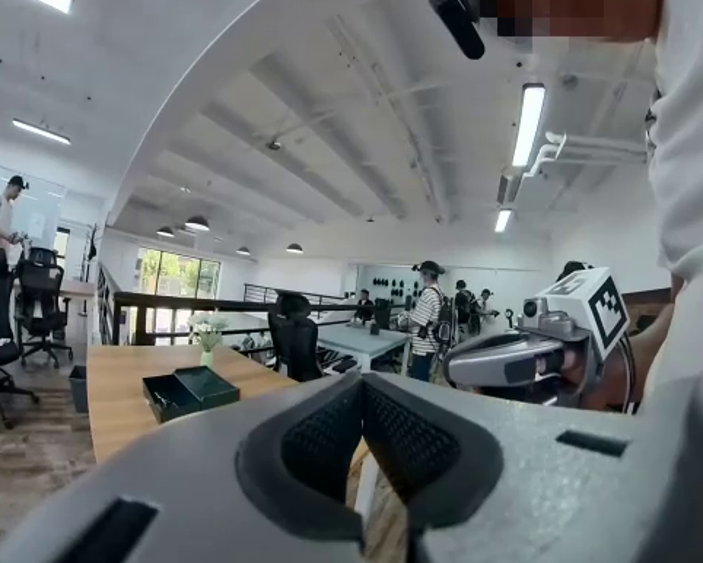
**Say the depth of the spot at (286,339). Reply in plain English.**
That's 1.46 m.

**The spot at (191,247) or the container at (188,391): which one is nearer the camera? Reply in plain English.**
The container at (188,391) is the nearer one.

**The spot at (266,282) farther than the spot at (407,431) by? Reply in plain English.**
About 6.70 m.

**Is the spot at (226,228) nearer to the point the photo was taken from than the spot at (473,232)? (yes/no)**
no

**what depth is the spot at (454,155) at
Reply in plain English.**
Close to 3.02 m.

